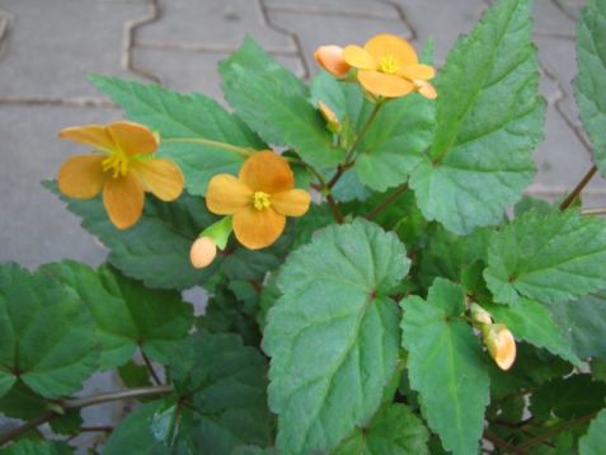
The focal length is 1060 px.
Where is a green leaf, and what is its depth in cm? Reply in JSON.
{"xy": [184, 126], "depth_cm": 45.4}
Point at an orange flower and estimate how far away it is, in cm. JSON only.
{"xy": [118, 169], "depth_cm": 40.6}
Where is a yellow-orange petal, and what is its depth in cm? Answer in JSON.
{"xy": [385, 84], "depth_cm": 40.7}
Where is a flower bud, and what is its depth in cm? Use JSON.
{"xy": [501, 346], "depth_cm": 39.8}
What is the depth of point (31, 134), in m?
0.89
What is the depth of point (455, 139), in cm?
45.3
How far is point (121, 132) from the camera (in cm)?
38.8
